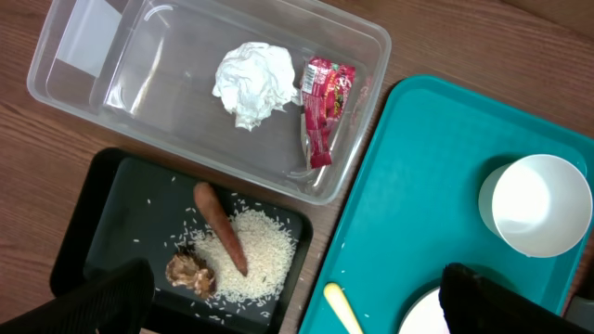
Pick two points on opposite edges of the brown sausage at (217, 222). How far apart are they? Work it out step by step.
Physical size ≈ 12.6 cm
Opposite edges: (198, 183), (244, 275)
Size in the image = sqrt((244 - 198)^2 + (275 - 183)^2) = 103 px
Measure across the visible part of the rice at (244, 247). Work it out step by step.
Physical size ≈ 11.5 cm
Opposite edges: (231, 216), (267, 299)
Size in the image = sqrt((267 - 231)^2 + (299 - 216)^2) = 90 px
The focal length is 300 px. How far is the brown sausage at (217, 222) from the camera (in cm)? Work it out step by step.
Depth = focal length * physical size / size in the image = 300 * 12.6 / 103 = 36.7 cm
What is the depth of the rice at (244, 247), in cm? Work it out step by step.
Depth = focal length * physical size / size in the image = 300 * 11.5 / 90 = 38.3 cm
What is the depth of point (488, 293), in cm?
7.3
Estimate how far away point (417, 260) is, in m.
0.392
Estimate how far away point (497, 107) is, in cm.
39.1
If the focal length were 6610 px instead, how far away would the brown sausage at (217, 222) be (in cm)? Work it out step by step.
Depth = focal length * physical size / size in the image = 6610 * 12.6 / 103 = 808.6 cm
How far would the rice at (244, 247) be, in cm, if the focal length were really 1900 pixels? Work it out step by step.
Depth = focal length * physical size / size in the image = 1900 * 11.5 / 90 = 242.8 cm
